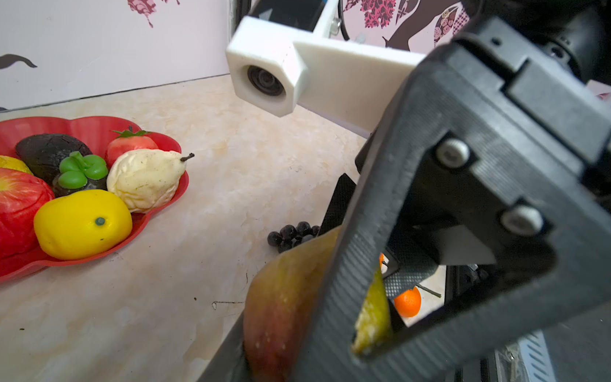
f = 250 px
Operator: Quick check: how far is pixel (452,302) from pixel (189,322)? Measure in cm.
Robot: Estimated: 25.5 centimetres.
Operator: distance from camera to pixel (189,322)? Measure in cm.
Robot: 24.8 centimetres or so.
Operator: What's the camera depth reading for pixel (336,57)? Measure in cm.
Robot: It's 9.7 centimetres away.
Operator: Compute the norm of the vector from pixel (324,75) to pixel (398,288). Measure in cm.
Robot: Close to 10.6 centimetres.
Operator: Where along the depth axis is pixel (398,288), counting from the camera? Measure in cm.
Robot: 12.9 centimetres.
